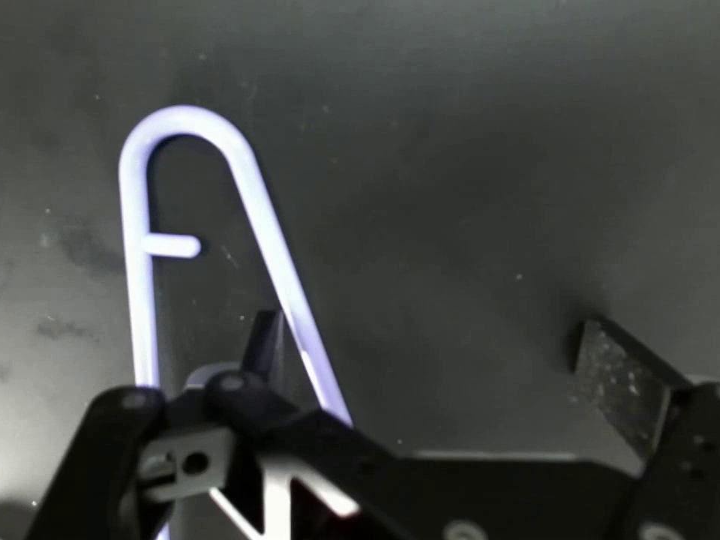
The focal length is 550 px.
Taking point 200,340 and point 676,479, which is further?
point 200,340

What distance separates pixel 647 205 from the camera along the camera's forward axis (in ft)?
0.51

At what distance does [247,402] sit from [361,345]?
70 mm

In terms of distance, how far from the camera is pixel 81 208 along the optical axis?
0.16 meters

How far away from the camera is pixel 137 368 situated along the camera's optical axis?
17.0cm

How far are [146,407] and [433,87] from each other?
10.6 cm

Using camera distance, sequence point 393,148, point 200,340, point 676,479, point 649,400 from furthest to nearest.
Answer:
point 200,340 → point 393,148 → point 649,400 → point 676,479

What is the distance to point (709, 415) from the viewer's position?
0.11 metres

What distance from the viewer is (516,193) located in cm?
15.6

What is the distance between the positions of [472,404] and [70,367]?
134mm

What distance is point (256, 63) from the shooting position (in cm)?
14.6

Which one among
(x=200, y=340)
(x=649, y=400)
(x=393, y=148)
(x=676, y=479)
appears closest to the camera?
(x=676, y=479)

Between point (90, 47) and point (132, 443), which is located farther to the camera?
point (90, 47)

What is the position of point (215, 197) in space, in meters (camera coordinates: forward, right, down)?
(0.158, -0.042, -0.021)

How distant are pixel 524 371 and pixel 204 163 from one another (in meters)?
0.12

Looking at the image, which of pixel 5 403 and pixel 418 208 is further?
pixel 5 403

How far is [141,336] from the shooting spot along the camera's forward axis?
0.17 meters

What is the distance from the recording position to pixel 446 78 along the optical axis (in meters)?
0.15

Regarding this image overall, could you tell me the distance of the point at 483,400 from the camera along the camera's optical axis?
0.18 meters

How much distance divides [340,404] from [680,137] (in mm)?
121

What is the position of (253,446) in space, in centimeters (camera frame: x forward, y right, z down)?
(10.1, -2.0, 3.3)

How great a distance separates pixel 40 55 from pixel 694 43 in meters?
0.17

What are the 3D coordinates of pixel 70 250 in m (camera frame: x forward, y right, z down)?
(0.164, -0.089, -0.006)
